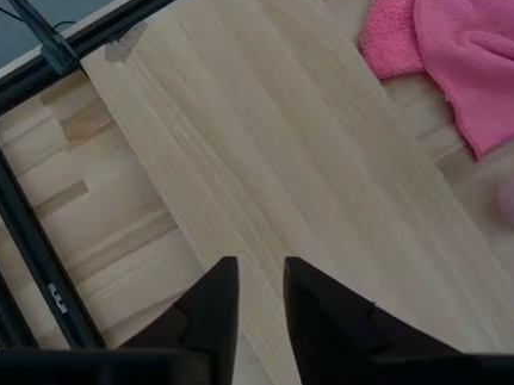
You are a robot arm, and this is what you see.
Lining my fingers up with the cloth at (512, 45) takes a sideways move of 9.0 inches to the right.
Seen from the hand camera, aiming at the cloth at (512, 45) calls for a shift up.
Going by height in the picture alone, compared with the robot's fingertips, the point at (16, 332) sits lower.
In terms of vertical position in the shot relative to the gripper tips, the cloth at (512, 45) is further up.
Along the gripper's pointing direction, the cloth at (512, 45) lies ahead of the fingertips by 10.0 inches.
